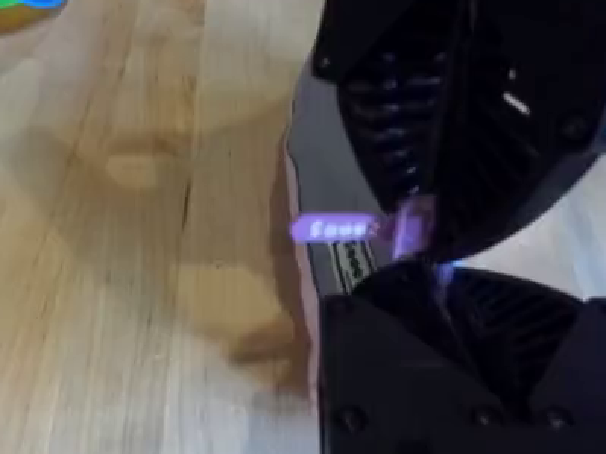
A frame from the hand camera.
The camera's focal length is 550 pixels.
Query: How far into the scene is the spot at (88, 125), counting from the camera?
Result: 33.4 cm
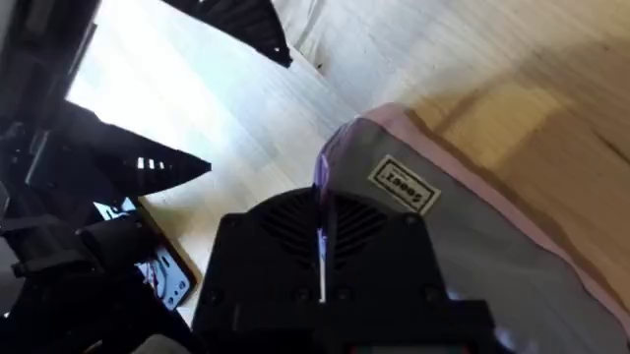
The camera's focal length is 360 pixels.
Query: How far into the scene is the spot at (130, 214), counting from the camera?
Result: 45.1 cm
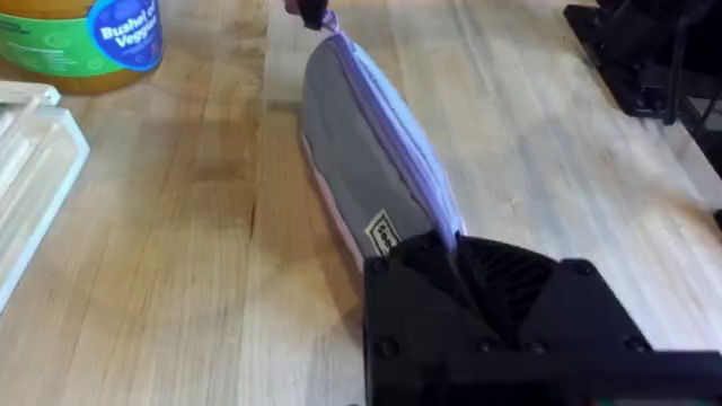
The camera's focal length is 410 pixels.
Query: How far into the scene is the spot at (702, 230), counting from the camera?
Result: 36.6 cm
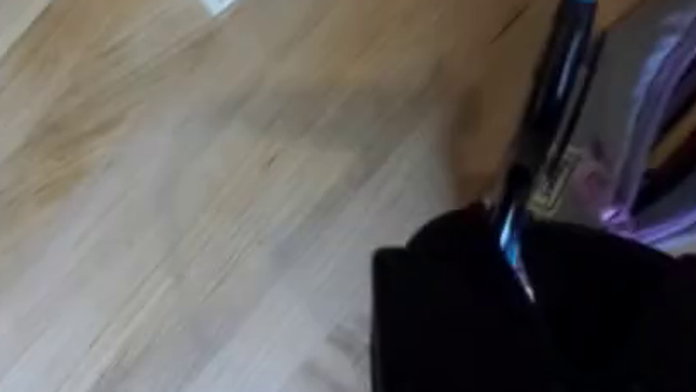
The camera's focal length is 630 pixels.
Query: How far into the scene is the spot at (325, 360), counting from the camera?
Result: 40.5 cm
